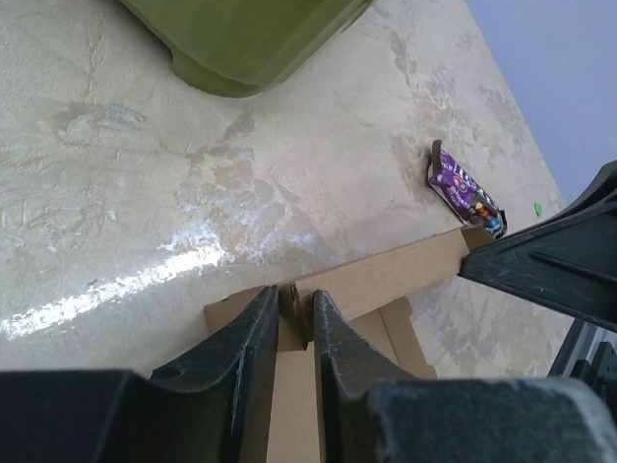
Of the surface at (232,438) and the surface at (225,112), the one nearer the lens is the surface at (232,438).
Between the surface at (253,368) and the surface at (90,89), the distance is 19.3 cm.
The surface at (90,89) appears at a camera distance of 20.4 cm.
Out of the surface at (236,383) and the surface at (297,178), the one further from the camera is the surface at (297,178).
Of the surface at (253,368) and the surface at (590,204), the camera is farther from the surface at (590,204).
